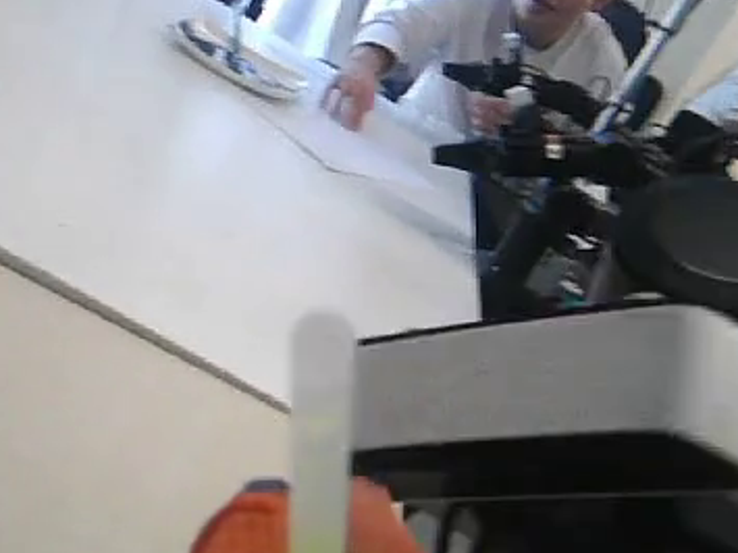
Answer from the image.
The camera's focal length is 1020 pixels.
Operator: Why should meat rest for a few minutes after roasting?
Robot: Resting lets the juices settle back into the meat, so less runs out when it is cut.
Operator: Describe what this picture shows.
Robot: A tilted, blurry view shows a white table with a plate-like object on it, a person in a white top reaching over it, black mechanical equipment on the right, and a pale finger-like piece with orange parts in the foreground.
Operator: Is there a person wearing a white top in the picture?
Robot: Yes, a person in a white top is at the far side of the scene.
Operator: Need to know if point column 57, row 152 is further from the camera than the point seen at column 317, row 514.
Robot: yes
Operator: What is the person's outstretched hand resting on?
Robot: The hand is resting on the white table.
